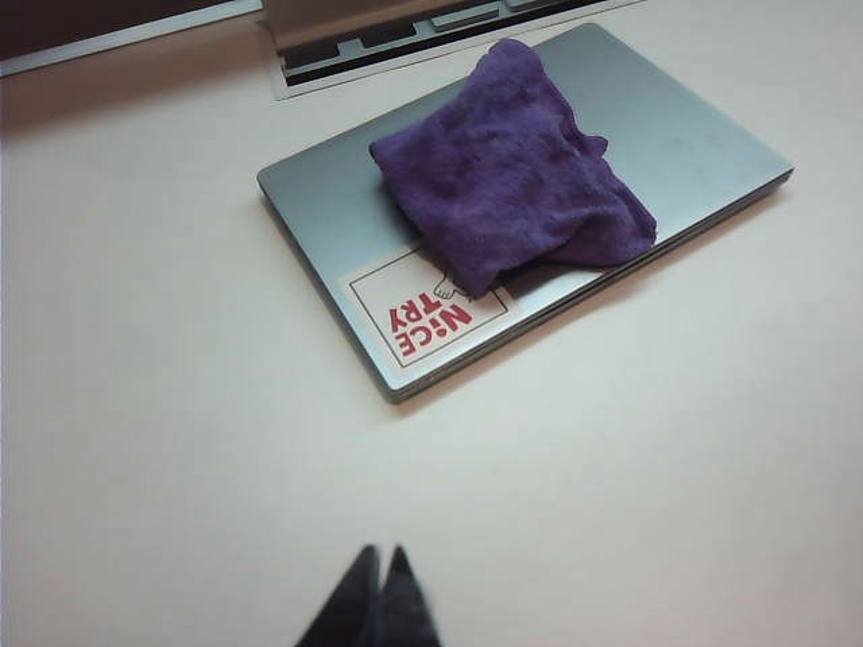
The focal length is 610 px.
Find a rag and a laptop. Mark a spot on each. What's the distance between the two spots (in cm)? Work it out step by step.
Rag: at (511, 171), depth ≈ 38.5 cm
Laptop: at (688, 135), depth ≈ 45.8 cm
Offset across the image ≈ 14.7 cm
Depth offset = 45.8 - 38.5 = 7.3 cm
Total distance = sqrt(offset across the image^2 + depth offset^2) = sqrt(14.7^2 + 7.3^2) = 16.4 cm
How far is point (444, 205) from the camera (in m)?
0.389
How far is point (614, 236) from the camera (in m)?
0.384
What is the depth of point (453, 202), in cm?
38.8
